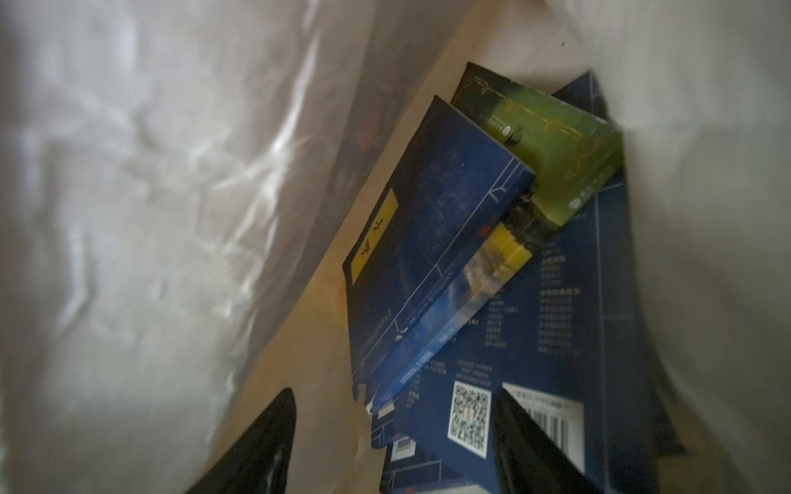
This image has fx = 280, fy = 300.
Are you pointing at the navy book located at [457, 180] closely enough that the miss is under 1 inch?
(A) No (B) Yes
A
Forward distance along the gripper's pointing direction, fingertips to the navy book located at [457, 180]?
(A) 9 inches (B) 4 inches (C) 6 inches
B
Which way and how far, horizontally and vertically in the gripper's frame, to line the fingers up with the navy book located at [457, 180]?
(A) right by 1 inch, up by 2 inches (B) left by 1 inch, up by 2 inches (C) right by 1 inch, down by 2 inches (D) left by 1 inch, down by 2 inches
A
